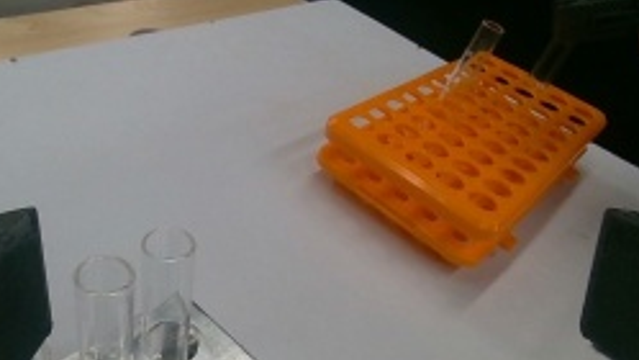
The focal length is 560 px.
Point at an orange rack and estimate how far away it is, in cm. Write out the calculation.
Location: (455, 155)
Endpoints: (388, 90), (541, 198)
Size in the image = √((541 - 388)² + (198 - 90)²) = 187 px
Actual size ≈ 12.7 cm
Depth = focal length · actual size / size in the image = 560 · 12.7 / 187 = 38.0 cm
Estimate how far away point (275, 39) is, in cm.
53.9
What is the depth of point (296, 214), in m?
0.355
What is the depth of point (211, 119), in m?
0.413
